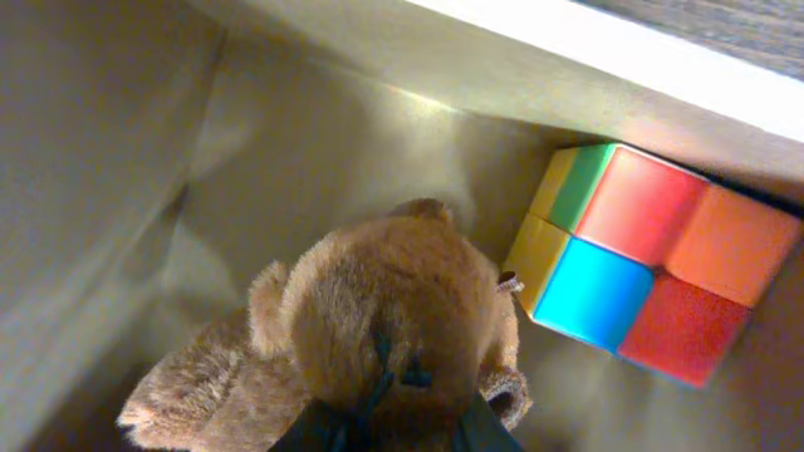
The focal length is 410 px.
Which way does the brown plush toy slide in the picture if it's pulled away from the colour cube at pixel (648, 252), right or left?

left

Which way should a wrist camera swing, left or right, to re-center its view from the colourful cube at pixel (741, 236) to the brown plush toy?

left

